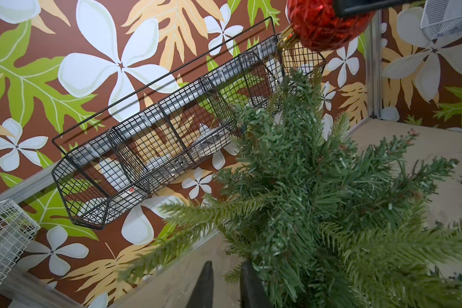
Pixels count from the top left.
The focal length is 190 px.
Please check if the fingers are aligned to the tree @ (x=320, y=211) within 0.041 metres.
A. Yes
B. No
B
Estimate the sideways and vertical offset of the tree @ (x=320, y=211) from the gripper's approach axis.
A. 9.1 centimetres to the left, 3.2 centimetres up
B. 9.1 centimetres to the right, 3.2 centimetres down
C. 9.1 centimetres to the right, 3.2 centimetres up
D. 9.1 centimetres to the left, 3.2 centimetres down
B
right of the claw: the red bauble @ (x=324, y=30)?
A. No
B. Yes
B
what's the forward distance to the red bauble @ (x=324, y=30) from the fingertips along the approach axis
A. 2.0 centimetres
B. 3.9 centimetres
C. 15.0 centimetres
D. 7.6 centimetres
D
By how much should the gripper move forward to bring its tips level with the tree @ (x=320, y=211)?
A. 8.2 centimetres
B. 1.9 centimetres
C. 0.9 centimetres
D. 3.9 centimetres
A
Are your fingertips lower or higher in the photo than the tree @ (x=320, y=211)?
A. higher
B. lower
B
